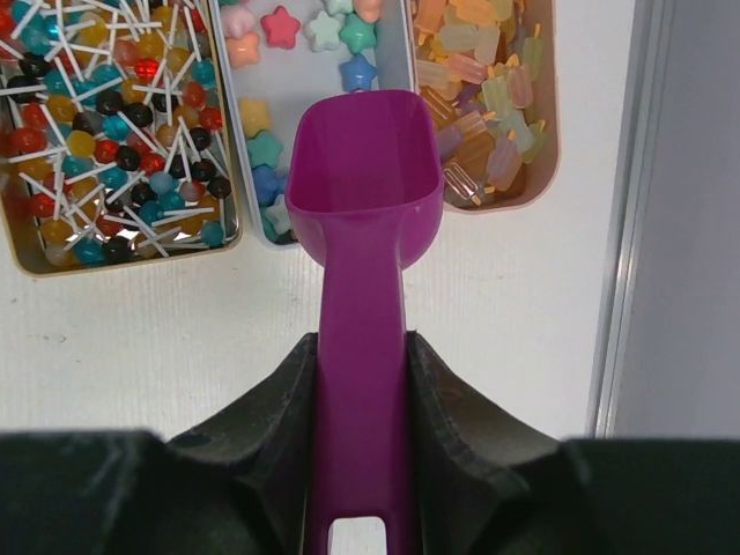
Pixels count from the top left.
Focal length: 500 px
- How much farther off is the spot at (265, 88) than the spot at (481, 456)? In meters, please.
- 0.244 m
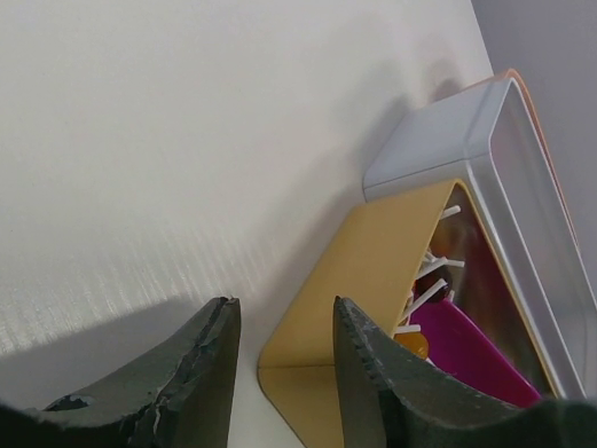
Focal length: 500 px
- How much farther off is the spot at (372, 32) than the spot at (398, 175)? In meters, please.
- 0.053 m
